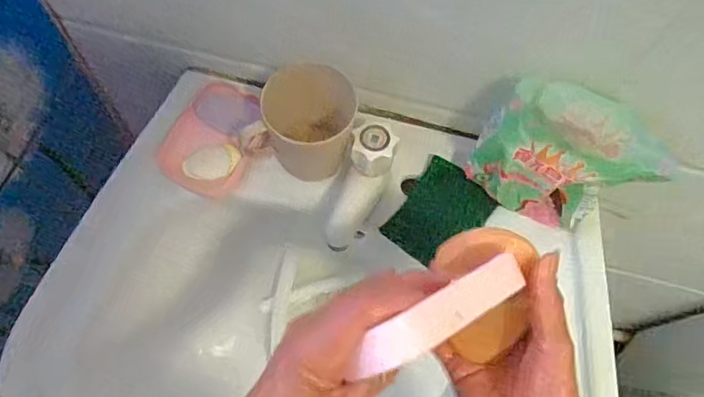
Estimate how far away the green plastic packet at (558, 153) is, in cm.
50.6
